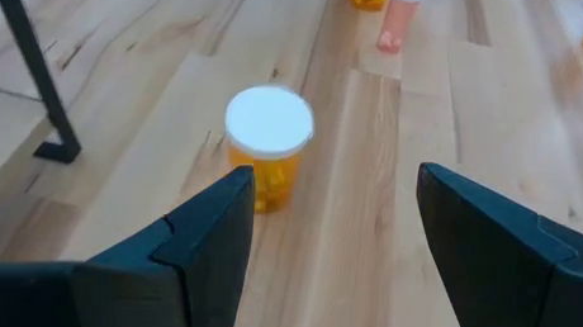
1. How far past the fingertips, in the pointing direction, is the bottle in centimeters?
8.7
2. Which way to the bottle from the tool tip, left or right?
left
